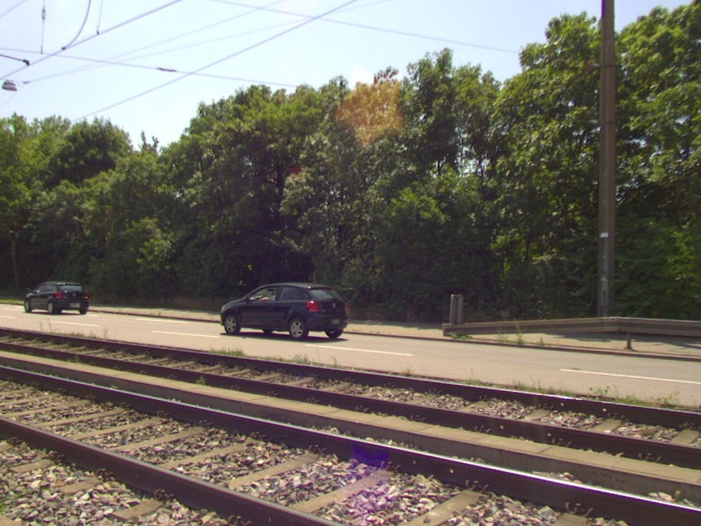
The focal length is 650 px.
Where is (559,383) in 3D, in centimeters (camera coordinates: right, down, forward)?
(322, 182, 1050)

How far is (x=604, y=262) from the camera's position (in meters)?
19.5

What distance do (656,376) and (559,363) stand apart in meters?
2.28

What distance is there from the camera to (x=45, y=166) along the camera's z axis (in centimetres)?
5079

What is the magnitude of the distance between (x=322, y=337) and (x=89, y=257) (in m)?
31.6

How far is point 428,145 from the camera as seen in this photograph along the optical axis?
88.8 feet

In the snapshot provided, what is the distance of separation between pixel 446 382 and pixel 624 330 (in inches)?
269

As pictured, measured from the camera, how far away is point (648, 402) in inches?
355

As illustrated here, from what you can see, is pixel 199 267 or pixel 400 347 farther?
pixel 199 267

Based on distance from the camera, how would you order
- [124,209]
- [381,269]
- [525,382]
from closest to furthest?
[525,382] < [381,269] < [124,209]

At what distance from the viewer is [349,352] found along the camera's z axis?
15278 millimetres

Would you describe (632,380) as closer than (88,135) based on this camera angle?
Yes

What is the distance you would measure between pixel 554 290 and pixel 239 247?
1677 centimetres

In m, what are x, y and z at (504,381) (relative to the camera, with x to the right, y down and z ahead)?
(2.39, 1.80, 10.44)

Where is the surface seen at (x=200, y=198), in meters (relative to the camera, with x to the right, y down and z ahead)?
(-7.79, -3.25, 33.29)

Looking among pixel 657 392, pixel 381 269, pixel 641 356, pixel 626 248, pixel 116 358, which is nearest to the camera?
pixel 657 392

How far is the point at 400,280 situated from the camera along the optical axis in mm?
23426

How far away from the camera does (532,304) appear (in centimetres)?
2110

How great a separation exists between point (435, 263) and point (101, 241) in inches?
1018

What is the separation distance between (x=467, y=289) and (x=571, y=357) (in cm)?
730

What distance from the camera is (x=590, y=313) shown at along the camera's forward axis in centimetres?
1986

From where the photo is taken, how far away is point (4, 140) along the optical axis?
4871 centimetres

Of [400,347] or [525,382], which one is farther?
[400,347]
